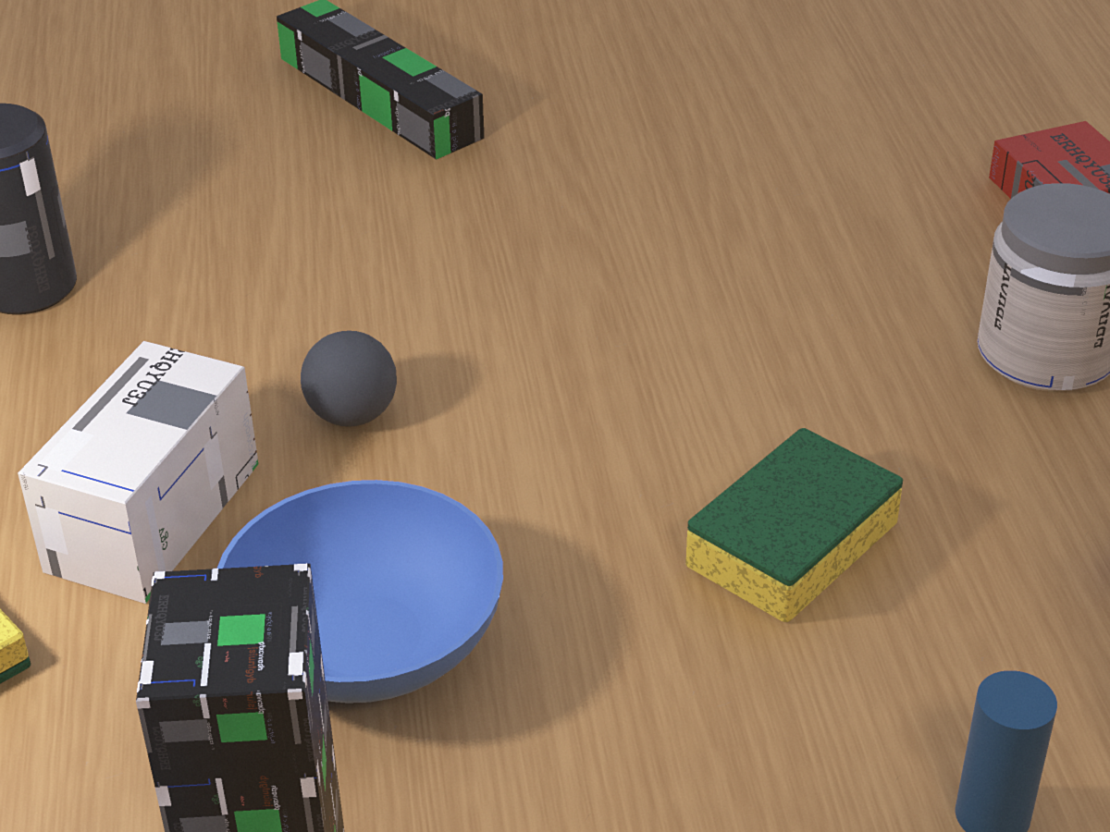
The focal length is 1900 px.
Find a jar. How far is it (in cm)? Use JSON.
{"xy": [1050, 289], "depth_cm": 110.2}
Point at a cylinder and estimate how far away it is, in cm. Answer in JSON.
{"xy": [1005, 752], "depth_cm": 85.2}
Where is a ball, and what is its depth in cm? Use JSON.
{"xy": [348, 378], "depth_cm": 109.6}
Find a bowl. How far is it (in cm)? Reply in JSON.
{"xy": [383, 580], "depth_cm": 102.6}
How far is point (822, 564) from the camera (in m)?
1.00
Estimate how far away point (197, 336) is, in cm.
120.6
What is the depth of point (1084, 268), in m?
1.09
